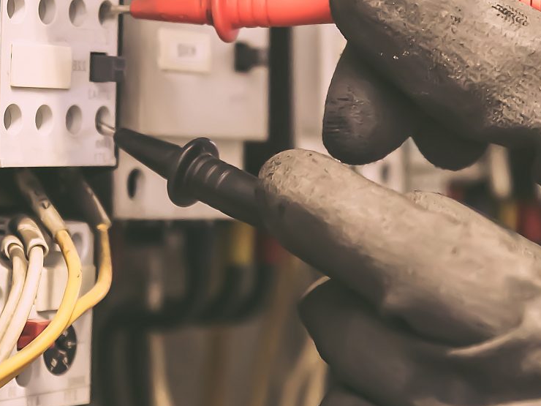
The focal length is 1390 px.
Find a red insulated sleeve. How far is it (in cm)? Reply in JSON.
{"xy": [240, 6], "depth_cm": 26.0}
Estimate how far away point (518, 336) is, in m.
0.224
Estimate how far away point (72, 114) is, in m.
0.278
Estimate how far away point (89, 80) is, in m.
0.280
